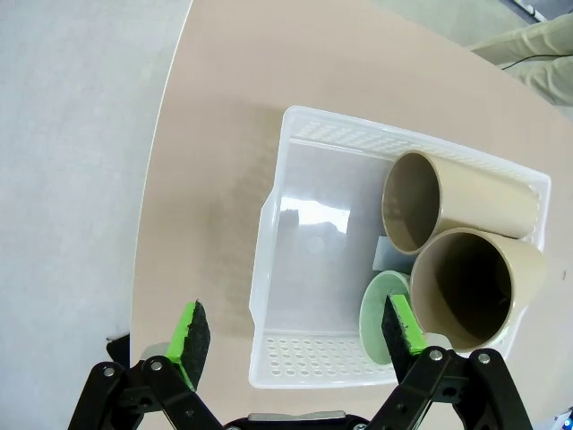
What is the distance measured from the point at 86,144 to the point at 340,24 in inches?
42.13

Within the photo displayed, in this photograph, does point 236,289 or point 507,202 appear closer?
point 507,202

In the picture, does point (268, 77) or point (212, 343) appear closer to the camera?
point (268, 77)

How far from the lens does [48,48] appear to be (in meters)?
0.899

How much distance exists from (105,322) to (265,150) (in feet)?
3.895

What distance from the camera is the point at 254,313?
29.7 cm

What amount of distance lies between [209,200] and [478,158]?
243 mm

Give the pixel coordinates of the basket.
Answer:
[309,251]

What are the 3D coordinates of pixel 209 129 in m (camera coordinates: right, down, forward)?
(-0.067, -0.078, 0.268)

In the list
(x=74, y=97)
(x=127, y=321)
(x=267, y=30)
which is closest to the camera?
(x=267, y=30)

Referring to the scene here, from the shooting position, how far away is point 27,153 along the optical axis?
0.955m

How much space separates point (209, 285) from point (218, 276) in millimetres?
12

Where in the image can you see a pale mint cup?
[379, 309]

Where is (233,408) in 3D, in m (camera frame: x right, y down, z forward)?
(-0.059, 0.209, 0.316)

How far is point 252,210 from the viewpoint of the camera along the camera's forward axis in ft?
0.937

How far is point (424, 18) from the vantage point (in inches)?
43.41

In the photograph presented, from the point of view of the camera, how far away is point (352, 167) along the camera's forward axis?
293mm

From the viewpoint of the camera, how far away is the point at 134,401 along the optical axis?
10.3cm

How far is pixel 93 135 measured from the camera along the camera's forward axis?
100.1cm
